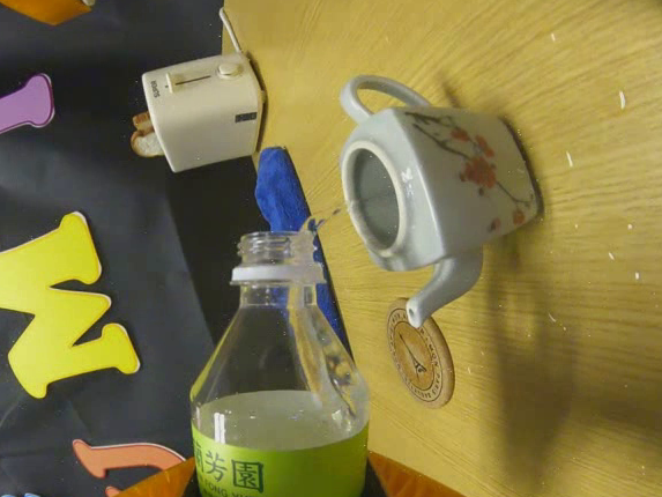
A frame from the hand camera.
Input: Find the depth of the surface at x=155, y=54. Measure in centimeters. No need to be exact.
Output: approx. 53 centimeters
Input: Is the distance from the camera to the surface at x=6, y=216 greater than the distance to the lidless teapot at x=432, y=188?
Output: yes
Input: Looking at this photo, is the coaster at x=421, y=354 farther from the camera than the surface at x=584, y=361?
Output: yes
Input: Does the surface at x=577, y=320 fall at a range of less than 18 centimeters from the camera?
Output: yes
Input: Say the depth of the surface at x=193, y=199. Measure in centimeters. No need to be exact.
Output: approx. 57 centimeters
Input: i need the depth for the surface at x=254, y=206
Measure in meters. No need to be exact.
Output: approx. 0.60 meters
